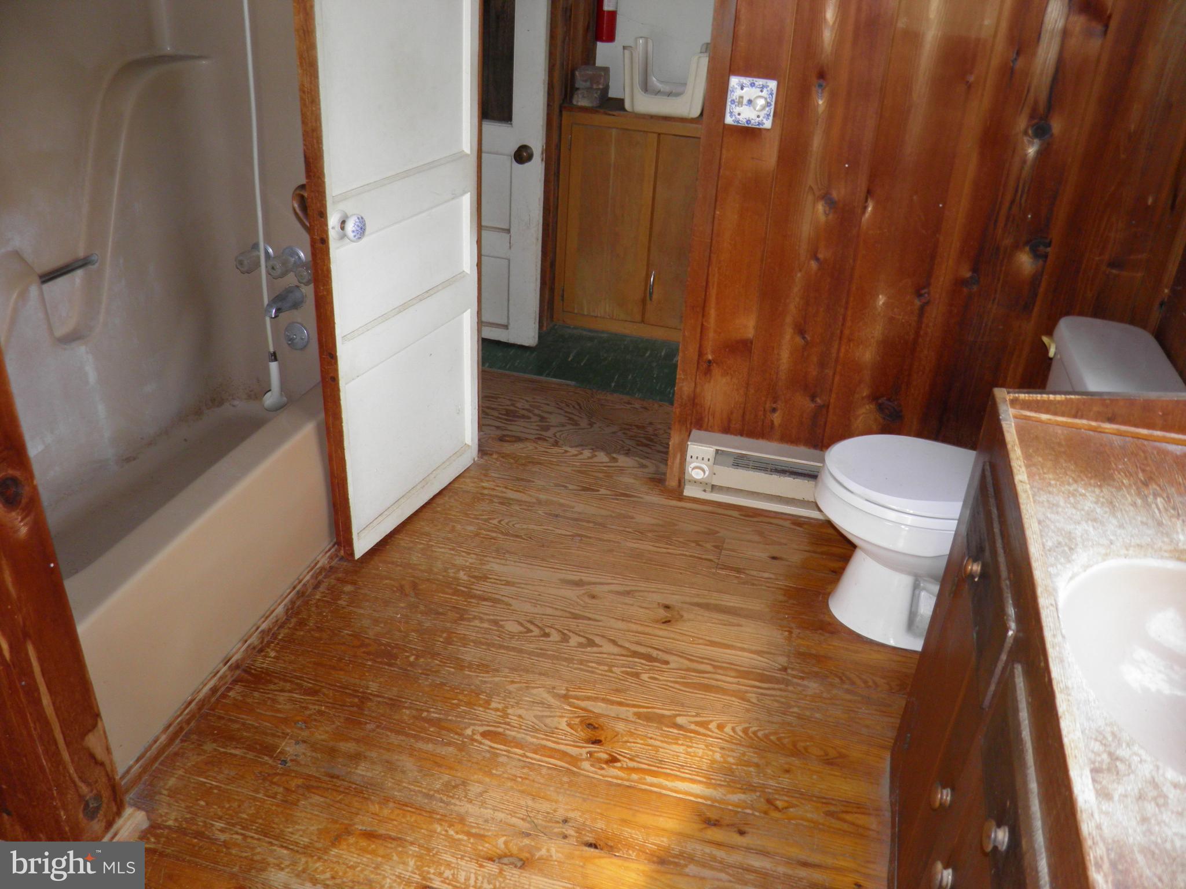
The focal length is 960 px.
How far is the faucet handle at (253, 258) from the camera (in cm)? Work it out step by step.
Endpoints: (237, 270), (268, 247)
True span ≈ 11.6 cm
Span in the image = √((268 − 237)² + (270 − 247)²) = 39 px
Distance = focal length × true span / span in the image = 960 × 11.6 / 39 = 285.5 cm
